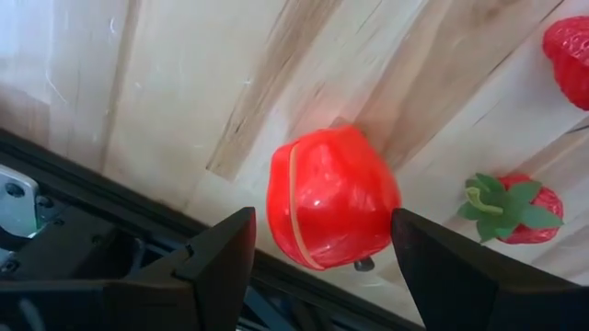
Please tell me the depth of the point at (x=50, y=304) as seen from the camera. Answer in cm. Tell me briefly. -> 3.5cm from the camera.
Find the difference in distance from the camera, the point at (x=164, y=218) versus the point at (x=273, y=143). Answer in cm. Tell me briefly. -> 2.9cm farther.
I'm trying to tell which is farther from the camera, the point at (x=218, y=91) or the point at (x=33, y=178). Answer in a sentence. -> The farther one is the point at (x=33, y=178).
What's the camera depth reading for the point at (x=569, y=184) (cm)? Tell me briefly. -> Looks like 14.9cm.
Is the separation between the point at (x=53, y=238) and the camera under 6.2cm? -> Nope.
I need the actual distance from the point at (x=33, y=178) to the point at (x=218, y=91), not the on-screen one. Answer in cm. Answer in a sentence. -> It comes to 12.1cm.
